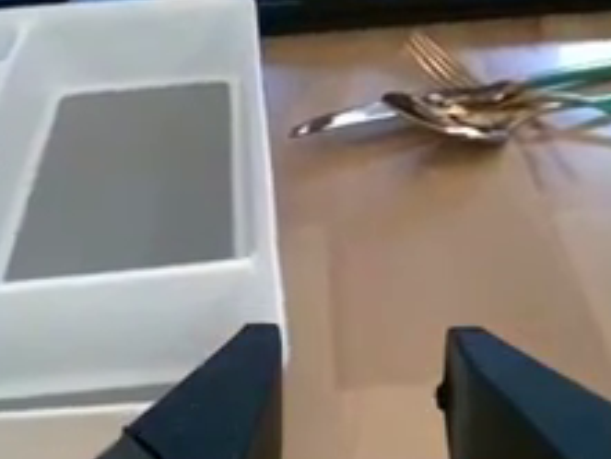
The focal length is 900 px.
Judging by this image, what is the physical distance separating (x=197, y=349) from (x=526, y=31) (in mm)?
343

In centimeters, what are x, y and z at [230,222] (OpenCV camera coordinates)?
(-3.3, -0.3, 39.3)

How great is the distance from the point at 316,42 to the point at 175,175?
16.7 cm

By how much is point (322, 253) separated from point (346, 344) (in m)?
0.06

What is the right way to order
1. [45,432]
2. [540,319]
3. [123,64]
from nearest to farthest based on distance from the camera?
[45,432] → [540,319] → [123,64]

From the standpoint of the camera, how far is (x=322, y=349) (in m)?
0.33

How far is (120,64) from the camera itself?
1.632 ft

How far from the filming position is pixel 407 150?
1.451 ft

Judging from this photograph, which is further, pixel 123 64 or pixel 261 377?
pixel 123 64

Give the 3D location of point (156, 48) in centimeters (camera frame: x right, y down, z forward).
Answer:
(-8.4, -10.1, 49.4)

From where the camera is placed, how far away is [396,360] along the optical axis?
0.32m

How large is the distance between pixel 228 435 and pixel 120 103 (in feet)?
1.43

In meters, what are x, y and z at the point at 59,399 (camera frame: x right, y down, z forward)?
(-0.079, 0.054, 0.283)

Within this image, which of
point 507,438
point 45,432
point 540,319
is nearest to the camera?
point 507,438

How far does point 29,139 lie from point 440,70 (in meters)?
0.23

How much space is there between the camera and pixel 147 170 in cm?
43.4

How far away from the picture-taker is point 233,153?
1.444 ft

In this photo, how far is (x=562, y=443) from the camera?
0.07 meters

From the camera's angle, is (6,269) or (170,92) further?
(170,92)

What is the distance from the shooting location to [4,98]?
16.48 inches

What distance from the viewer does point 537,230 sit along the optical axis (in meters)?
0.38

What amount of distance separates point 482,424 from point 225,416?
0.03 metres

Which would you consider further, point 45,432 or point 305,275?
point 305,275
